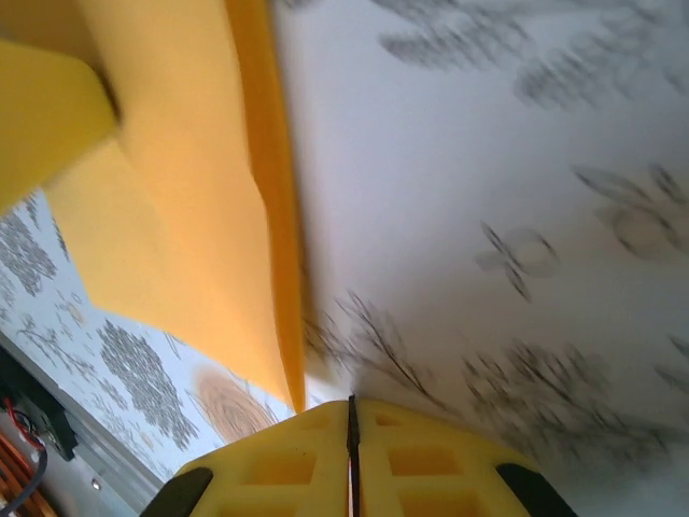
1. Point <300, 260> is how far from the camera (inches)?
3.2 inches from the camera.
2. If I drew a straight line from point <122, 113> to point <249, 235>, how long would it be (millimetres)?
approx 41 millimetres
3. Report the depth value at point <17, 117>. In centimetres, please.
I'd estimate 7.4 centimetres.
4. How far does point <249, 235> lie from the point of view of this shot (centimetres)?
Around 8.6 centimetres.
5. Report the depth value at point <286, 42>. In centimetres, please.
Estimated at 6.2 centimetres.
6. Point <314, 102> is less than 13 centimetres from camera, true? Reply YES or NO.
YES
